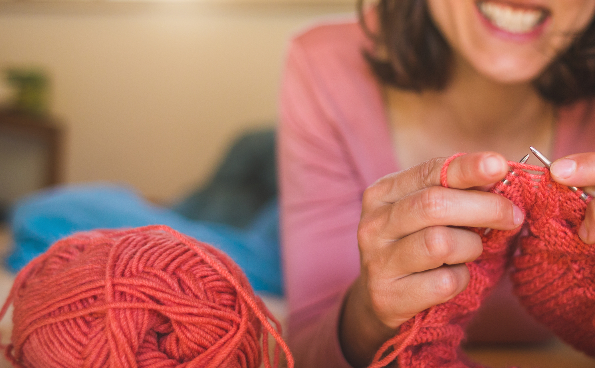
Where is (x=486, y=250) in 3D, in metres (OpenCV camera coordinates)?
(0.16, 0.06, 0.49)

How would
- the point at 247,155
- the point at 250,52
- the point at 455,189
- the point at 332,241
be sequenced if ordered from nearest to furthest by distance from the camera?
1. the point at 455,189
2. the point at 332,241
3. the point at 247,155
4. the point at 250,52

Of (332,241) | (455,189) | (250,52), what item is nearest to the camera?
(455,189)

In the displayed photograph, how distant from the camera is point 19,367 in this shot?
1.72 ft

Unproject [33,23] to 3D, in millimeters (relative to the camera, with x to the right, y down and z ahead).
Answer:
(-1154, -707, 2645)

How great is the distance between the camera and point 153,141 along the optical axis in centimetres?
259

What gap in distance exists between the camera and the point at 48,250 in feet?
1.72

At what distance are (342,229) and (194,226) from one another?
726 millimetres

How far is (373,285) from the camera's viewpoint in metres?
0.48

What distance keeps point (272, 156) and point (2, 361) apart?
1.48 metres

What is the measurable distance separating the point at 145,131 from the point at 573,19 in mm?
2142

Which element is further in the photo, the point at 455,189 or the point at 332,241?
the point at 332,241

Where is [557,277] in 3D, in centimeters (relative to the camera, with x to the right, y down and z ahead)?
(23, 8, 50)

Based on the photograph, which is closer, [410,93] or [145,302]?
[145,302]

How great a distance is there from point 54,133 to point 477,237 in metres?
2.46

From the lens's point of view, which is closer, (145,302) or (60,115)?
(145,302)

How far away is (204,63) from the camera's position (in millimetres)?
2535

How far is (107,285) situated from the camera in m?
0.45

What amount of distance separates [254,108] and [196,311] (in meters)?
2.11

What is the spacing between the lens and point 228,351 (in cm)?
46

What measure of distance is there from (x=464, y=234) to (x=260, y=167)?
163 centimetres

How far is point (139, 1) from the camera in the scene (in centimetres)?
254

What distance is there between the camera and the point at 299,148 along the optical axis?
33.1 inches
